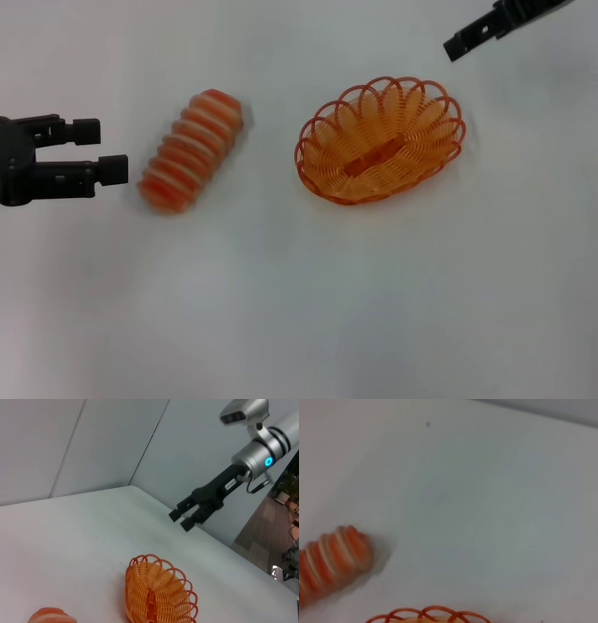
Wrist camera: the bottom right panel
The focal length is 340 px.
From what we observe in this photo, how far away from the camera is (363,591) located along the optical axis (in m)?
0.37

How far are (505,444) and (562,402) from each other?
7.9 cm

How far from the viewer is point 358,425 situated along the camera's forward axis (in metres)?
0.51

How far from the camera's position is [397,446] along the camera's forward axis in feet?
1.53

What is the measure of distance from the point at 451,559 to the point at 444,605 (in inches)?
1.90

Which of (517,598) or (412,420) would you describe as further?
(412,420)

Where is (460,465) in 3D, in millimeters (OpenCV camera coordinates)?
(15, -55, 418)

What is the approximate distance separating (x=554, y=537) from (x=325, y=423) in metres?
0.39

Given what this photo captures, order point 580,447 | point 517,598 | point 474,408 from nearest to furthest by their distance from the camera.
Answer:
point 517,598
point 580,447
point 474,408

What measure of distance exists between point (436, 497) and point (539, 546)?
0.440 feet

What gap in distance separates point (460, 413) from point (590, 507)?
0.22 m

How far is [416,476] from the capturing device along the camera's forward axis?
429 millimetres

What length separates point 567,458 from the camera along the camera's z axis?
1.240 feet

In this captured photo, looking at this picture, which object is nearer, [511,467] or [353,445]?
[511,467]

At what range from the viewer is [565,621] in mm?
293

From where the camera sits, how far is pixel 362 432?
50.2 cm

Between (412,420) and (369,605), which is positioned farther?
(412,420)

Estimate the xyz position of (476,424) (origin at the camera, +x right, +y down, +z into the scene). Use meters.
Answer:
(0.036, -0.112, 0.444)

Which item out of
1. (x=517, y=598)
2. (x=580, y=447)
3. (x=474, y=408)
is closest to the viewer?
(x=517, y=598)

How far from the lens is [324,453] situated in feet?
1.66

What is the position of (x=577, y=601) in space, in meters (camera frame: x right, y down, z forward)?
(0.113, 0.080, 0.299)

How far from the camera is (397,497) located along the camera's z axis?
0.42 meters

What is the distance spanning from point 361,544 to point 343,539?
20 millimetres
